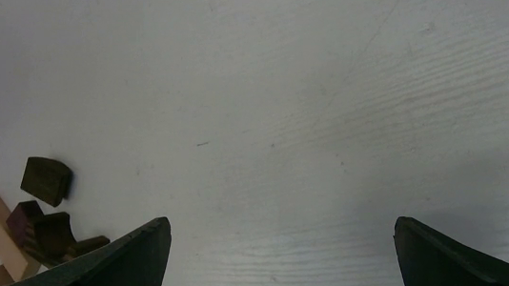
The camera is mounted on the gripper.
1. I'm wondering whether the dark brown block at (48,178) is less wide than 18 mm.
no
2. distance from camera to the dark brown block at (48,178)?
11.3 in.
